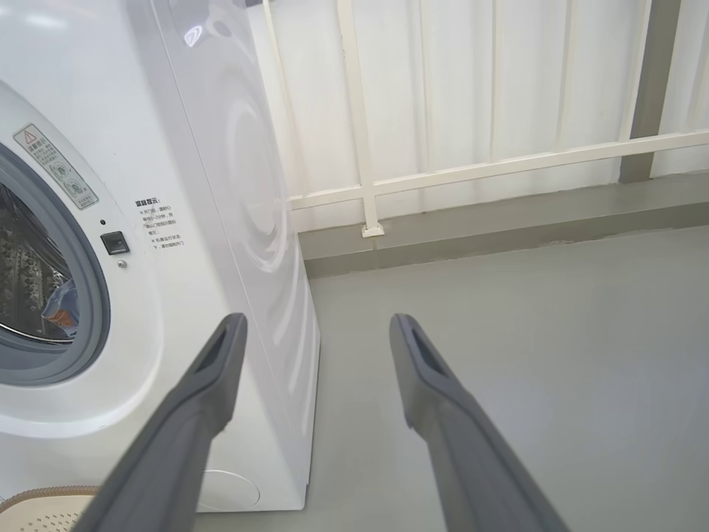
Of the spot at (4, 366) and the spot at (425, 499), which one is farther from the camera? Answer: spot at (425, 499)
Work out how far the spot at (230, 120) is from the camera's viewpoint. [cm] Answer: 38.5
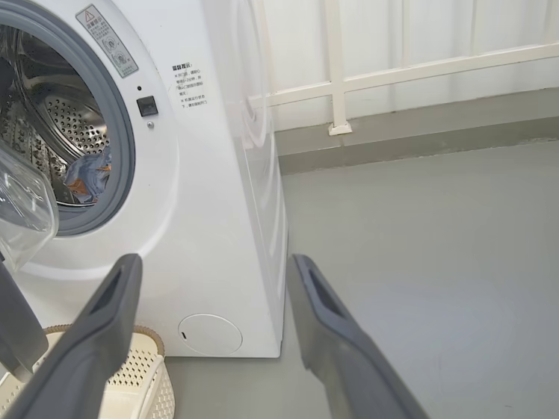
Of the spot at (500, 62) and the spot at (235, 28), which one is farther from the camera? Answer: spot at (500, 62)
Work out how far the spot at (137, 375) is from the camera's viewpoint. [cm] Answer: 54.9
